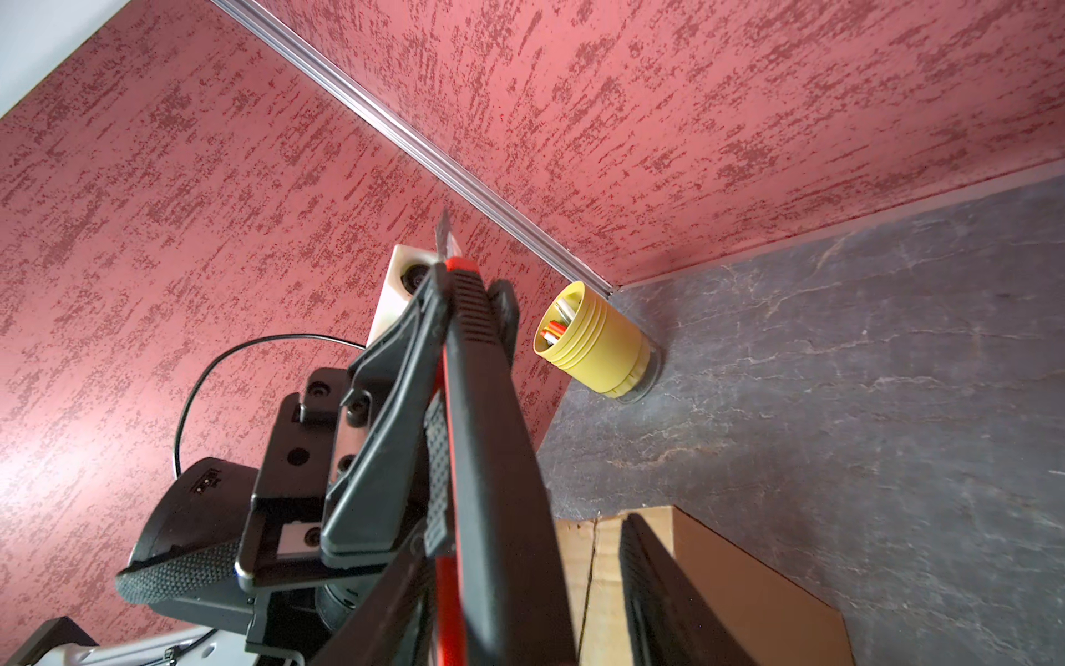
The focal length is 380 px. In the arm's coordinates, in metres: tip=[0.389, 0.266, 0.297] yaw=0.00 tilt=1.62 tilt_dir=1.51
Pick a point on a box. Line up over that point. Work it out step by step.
Box: pixel (738, 576)
Where the gripper would land: below the image
Offset right in the image: about -0.024 m
Offset up in the image: about 0.075 m
Image right, in the arm's axes = (cos(yaw), sin(yaw)) = (cos(0.00), sin(0.00)) = (1.000, 0.000)
Image up, in the arm's axes = (-sin(yaw), cos(yaw)) = (0.000, 1.000)
Move = offset right * image right + offset up * image up = -0.024 * (1.000, 0.000) + 0.075 * (0.000, 1.000) = (-0.024, 0.075) m
Goal = tip + move = (0.389, 0.266) + (-0.024, 0.075) = (0.365, 0.341) m
Distance to move = sqrt((-0.024)^2 + 0.075^2) = 0.079 m
Lined up already (within 0.02 m)? 0.079 >= 0.02, so no
